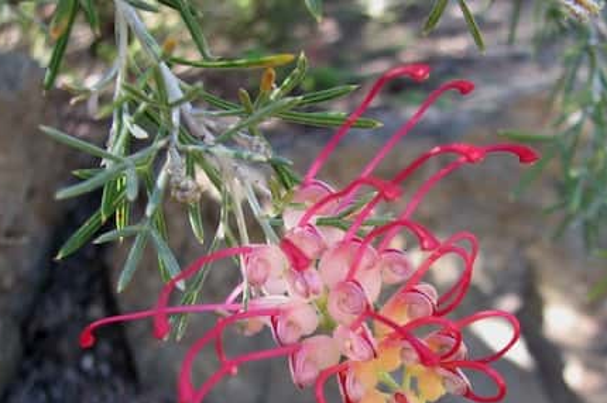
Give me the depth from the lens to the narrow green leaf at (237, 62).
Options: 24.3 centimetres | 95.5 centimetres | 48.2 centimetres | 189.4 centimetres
24.3 centimetres
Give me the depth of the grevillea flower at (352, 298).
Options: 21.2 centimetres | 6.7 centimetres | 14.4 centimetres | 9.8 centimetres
21.2 centimetres
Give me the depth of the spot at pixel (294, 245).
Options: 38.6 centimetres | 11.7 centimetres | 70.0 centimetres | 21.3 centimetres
21.3 centimetres
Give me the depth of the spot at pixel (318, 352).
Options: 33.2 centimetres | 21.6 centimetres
21.6 centimetres
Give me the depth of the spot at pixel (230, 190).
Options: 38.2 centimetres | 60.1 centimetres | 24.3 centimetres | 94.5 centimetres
24.3 centimetres
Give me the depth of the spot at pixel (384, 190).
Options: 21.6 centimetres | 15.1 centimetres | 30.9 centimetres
21.6 centimetres
